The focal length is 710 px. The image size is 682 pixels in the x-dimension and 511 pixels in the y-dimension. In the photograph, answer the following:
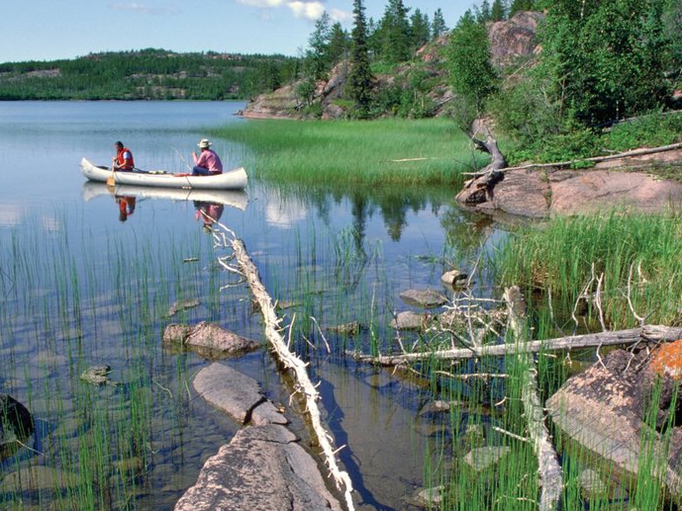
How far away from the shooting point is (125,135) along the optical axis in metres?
40.0

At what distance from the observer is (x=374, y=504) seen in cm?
484

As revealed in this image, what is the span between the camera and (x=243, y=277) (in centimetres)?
991

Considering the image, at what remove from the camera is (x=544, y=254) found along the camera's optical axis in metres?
9.76

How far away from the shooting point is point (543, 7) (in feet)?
74.6

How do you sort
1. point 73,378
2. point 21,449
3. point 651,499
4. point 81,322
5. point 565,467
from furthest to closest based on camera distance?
point 81,322 > point 73,378 > point 21,449 > point 565,467 > point 651,499

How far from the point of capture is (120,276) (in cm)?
1039

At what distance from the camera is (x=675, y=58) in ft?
92.2

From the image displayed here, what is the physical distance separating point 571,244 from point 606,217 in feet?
5.55

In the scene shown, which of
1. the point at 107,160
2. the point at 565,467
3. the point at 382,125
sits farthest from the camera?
the point at 382,125

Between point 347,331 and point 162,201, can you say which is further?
point 162,201

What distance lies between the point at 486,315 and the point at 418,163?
46.4 feet

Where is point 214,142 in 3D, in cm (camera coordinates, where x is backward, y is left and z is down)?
(-3213, 557, -499)

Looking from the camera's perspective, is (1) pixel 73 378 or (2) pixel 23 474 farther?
(1) pixel 73 378

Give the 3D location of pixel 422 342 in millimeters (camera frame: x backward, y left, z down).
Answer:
(-7013, -805, 861)

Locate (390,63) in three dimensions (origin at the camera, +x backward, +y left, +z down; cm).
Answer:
(-7252, -506, -1944)

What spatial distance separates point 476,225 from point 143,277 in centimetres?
781

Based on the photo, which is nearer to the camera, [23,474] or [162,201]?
[23,474]

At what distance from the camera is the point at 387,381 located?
6.92m

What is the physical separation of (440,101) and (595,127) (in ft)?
96.0

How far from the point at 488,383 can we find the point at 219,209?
38.6 ft

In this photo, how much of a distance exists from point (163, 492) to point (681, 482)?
3.45m

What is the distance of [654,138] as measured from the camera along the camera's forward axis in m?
17.1
